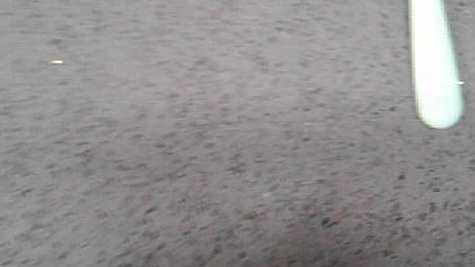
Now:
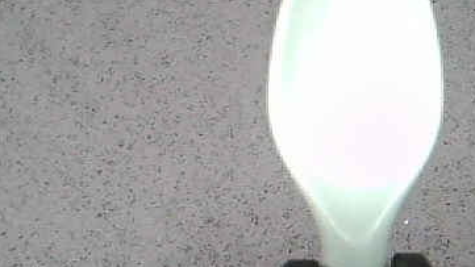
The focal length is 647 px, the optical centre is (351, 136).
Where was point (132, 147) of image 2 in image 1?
out of view
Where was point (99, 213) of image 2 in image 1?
[53, 40]
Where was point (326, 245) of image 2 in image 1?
moved
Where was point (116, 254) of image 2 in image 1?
[77, 96]
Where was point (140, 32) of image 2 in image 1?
out of view
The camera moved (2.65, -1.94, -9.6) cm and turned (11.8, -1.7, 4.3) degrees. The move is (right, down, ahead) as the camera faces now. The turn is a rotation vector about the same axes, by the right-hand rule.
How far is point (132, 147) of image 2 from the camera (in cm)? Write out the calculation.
In image 1: out of view, so can't triangulate
Depth by eye ~ 42.9 cm
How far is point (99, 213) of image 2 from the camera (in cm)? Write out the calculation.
In image 1: (53, 40)
Lens distortion: small
Without the rotation = (53, 40) rotated by (-11.8, 1.7, -4.3) degrees = (76, 196)
Shift in x = 76 - 99 = -23 px
Pixels from centre = 76 - 351 = -275 px
Depth = (focal length * move right - pixels from centre * move ahead) / shift = (647 * 2.65 - (-275) * (-9.6)) / (-23) = (1714.55 - 2640) / (-23) = -925.45 / (-23) = 40.2 cm
